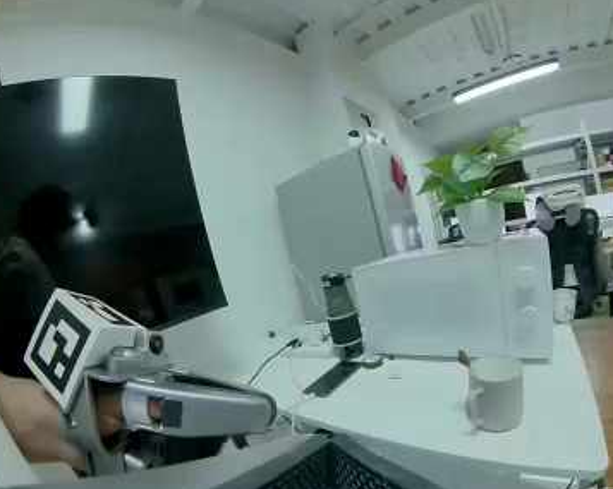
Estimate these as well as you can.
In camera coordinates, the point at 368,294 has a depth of 64.4 cm.
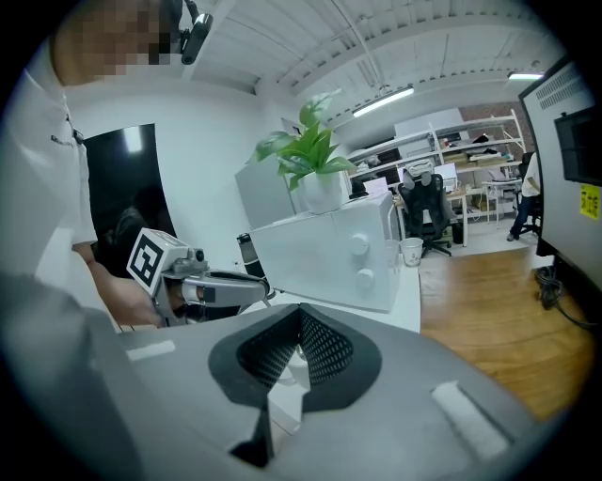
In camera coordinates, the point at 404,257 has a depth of 40.6 cm.
